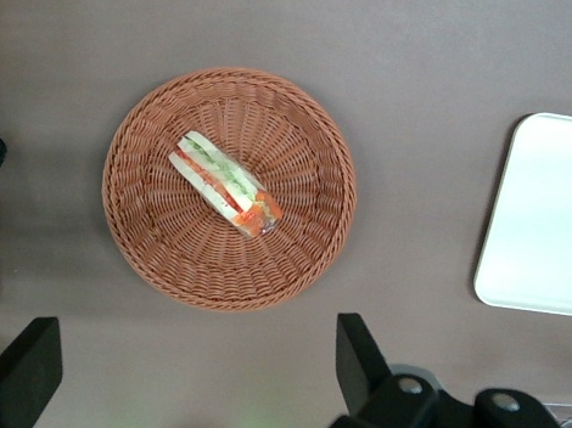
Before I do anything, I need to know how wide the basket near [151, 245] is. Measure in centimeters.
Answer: 29.2
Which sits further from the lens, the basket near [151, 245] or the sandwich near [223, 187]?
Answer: basket
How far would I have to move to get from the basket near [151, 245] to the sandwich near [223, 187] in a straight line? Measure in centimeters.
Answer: 15.1
